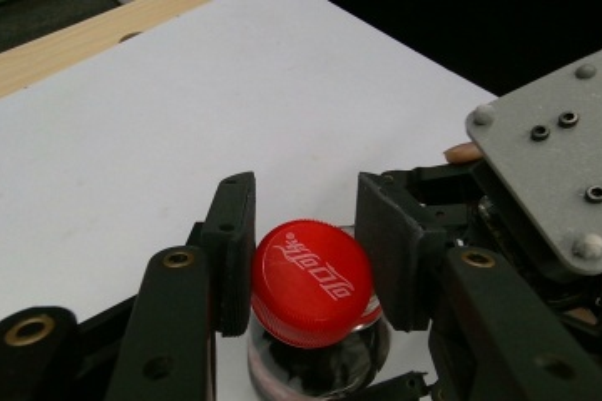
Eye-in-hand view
Query: How wide must the gripper open to fit around the red cap (cm)?
Result: 2.7 centimeters or so.
Query: The red cap is how far from the camera (cm)?
Result: Around 7.9 centimeters.
